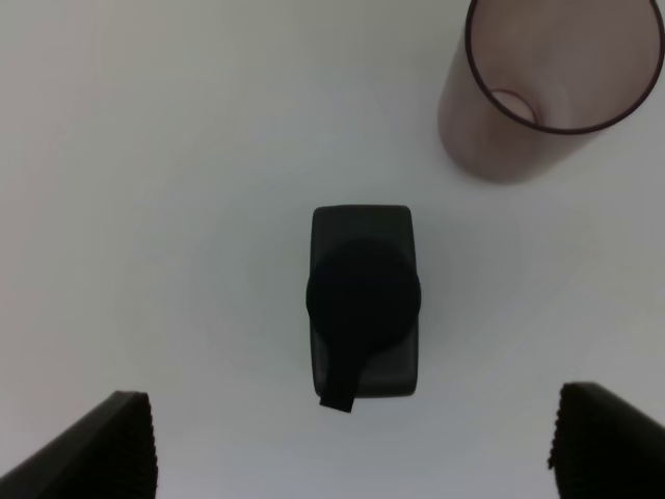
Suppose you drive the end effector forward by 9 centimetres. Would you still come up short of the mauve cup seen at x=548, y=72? Yes.
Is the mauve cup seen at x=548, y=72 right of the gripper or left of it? Right.
